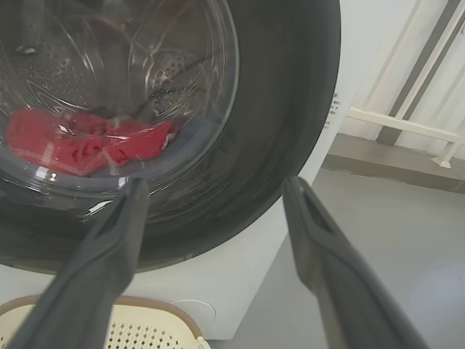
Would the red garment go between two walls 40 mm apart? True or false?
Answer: False.
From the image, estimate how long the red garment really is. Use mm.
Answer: 182 mm.
